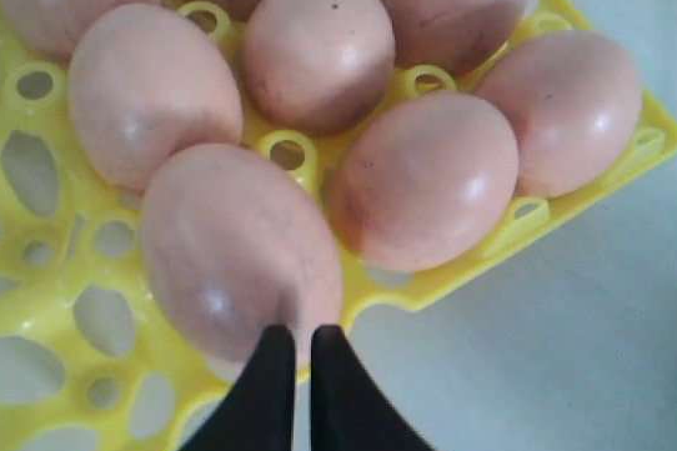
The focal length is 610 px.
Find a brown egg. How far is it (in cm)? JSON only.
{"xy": [424, 183], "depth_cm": 14.4}
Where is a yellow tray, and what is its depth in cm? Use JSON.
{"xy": [41, 310], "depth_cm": 15.4}
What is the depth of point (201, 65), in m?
0.14
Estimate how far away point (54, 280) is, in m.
0.15
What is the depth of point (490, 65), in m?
0.19
